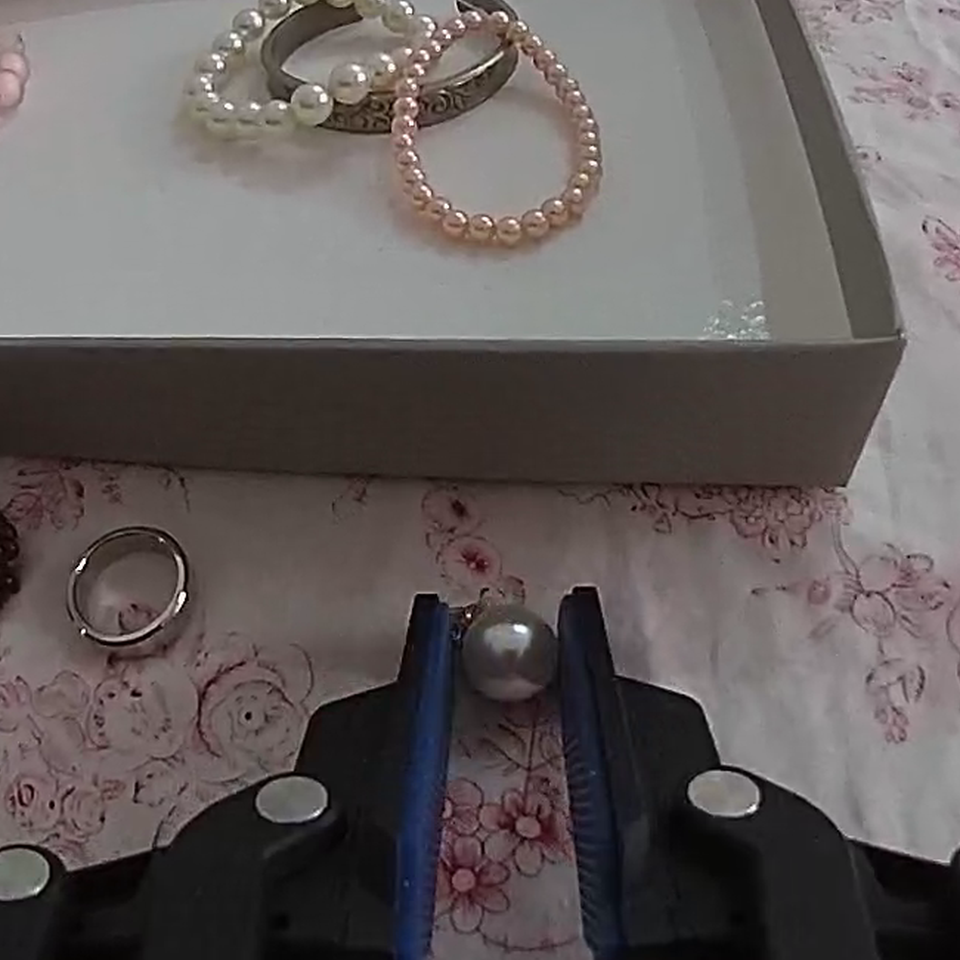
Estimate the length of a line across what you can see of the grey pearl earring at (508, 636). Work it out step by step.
Real size ≈ 1.4 cm
Edge pixels: (508, 600), (508, 703)
Apparent size = 703 - 600 = 103 px
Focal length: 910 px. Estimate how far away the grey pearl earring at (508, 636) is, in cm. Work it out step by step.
Depth = focal length * real size / apparent size = 910 * 1.4 / 103 = 12.4 cm
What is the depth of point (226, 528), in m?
0.143
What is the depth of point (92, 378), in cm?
12.8
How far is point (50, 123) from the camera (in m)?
0.224
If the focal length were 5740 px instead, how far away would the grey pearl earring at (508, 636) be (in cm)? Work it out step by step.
Depth = focal length * real size / apparent size = 5740 * 1.4 / 103 = 78.0 cm
